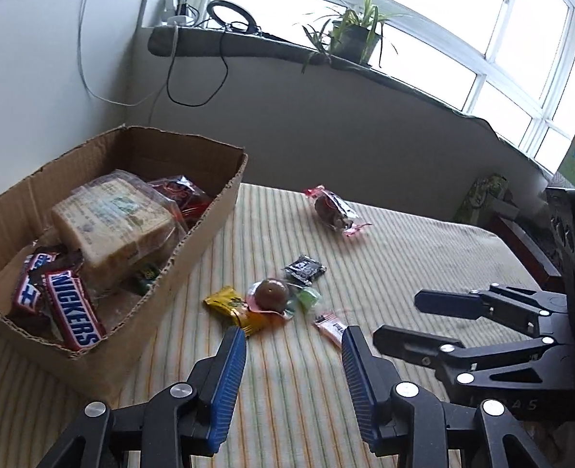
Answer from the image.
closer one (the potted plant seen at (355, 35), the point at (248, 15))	the potted plant seen at (355, 35)
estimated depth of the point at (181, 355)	7 inches
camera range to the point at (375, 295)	11 inches
